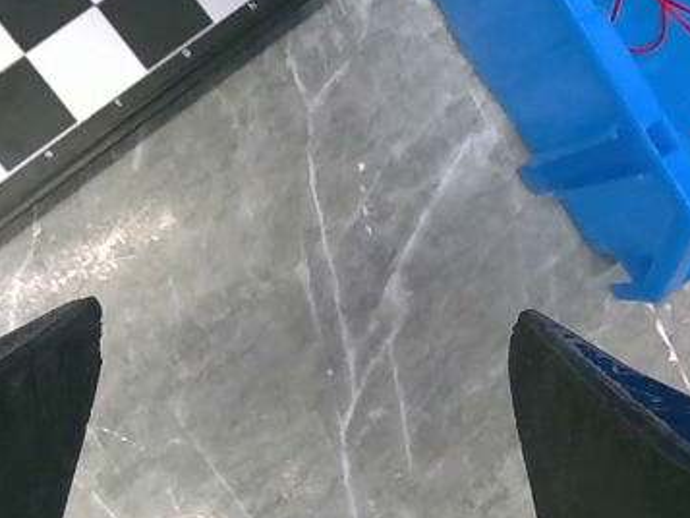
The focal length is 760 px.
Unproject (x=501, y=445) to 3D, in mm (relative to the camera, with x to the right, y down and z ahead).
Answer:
(74, 88, 361)

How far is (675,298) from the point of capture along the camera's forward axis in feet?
1.238

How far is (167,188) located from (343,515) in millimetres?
168

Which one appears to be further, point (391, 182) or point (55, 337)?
point (391, 182)

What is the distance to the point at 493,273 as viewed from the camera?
1.186 feet

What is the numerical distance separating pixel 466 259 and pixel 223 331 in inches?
4.65

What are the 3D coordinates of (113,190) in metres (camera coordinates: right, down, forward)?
(-0.103, -0.030, 0.332)

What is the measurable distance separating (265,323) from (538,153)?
14.9cm

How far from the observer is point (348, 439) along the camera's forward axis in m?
0.349

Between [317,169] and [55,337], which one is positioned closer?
[55,337]

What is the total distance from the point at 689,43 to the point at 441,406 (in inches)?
8.64

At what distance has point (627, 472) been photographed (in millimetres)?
91

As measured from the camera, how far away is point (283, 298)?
1.130 ft

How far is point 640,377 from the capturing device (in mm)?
109

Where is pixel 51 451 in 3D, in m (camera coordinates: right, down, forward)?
(-0.049, 0.032, 0.125)

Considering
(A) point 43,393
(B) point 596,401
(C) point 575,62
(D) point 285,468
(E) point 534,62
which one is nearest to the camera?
(B) point 596,401

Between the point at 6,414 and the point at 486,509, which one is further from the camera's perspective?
the point at 486,509

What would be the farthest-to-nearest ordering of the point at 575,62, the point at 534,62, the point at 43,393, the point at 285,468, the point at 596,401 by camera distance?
1. the point at 285,468
2. the point at 534,62
3. the point at 575,62
4. the point at 43,393
5. the point at 596,401

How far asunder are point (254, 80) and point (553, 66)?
0.134 m

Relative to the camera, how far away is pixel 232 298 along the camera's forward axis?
34.1 cm

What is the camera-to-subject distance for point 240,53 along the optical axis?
0.343 m

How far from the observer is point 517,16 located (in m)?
0.293

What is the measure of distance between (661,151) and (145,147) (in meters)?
0.212
